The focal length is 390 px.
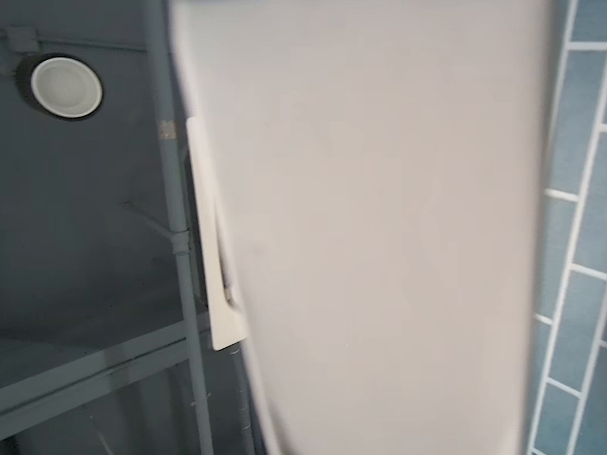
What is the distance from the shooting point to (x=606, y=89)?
11.10 inches

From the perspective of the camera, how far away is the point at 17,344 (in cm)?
207.6

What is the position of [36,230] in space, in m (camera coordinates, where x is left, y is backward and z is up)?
(1.149, -2.184, -0.014)

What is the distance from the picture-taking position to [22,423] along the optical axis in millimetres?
1893

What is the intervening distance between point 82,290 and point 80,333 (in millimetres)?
283

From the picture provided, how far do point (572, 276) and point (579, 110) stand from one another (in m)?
0.149

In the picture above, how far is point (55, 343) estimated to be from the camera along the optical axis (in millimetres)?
2072

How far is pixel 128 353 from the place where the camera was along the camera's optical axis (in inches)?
81.17

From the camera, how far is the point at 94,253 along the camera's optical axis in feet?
7.648

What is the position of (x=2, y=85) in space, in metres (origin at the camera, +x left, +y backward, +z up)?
(1.168, -2.004, 0.546)

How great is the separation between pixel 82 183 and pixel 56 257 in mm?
349

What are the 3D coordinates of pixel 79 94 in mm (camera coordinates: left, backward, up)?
(608, -1346, 358)

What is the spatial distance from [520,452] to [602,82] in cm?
34.7

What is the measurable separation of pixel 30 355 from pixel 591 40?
7.415ft

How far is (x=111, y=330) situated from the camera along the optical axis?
84.06 inches

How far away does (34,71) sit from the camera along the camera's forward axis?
1281 mm

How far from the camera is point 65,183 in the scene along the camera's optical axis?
2.200m
